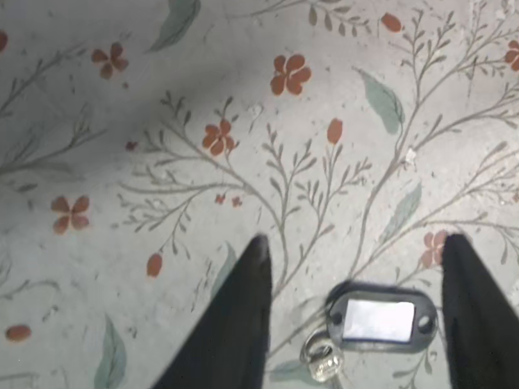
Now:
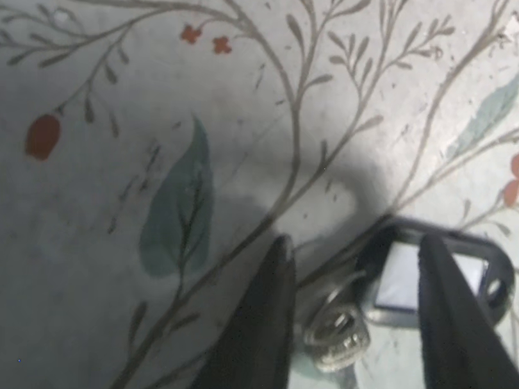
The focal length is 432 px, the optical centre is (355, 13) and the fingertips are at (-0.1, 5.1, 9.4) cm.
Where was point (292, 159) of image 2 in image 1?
[284, 257]
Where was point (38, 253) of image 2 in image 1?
[158, 325]
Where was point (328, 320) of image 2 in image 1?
[316, 350]
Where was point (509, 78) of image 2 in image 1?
[414, 187]
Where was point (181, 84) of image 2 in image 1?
[218, 226]
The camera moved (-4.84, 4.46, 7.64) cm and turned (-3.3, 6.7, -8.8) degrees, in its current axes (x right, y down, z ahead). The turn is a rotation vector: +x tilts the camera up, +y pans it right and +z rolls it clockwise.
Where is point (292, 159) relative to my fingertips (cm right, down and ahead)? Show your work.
Match in image 1: (284, 257)
Lens distortion: small
Without the rotation = (284, 257) rotated by (3.3, -6.7, 8.8) degrees = (199, 215)
Disparity in x = 199 - 292 = -93 px
Pixels from centre = 199 - 355 = -156 px
Depth = (focal length * move right - pixels from centre * move ahead) / disparity = (432 * (-4.84) - (-156) * 7.64) / (-93) = (-2090.88 - (-1191.84)) / (-93) = -899.04 / (-93) = 9.7 cm
Right of the camera: about -1.4 cm
Down from the camera: about 3.1 cm
From the fingertips = (right, down, depth) - fingertips = (-1.4, 3.1, 9.7) - (-0.1, 5.1, 9.4) = (-1.3, -2.0, 0.3) cm
Between the fingers? maybe
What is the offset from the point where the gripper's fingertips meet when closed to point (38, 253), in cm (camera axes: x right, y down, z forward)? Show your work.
Match in image 1: (158, 325)
Lens distortion: small, but non-square pixels can throw off triangulation
Depth by eye: about 8.4 cm
Right of the camera: about -6.2 cm
Down from the camera: about 4.4 cm
From the fingertips = (right, down, depth) - fingertips = (-6.2, 4.4, 8.4) - (-0.1, 5.1, 9.4) = (-6.1, -0.7, -1.0) cm
Between the fingers? no
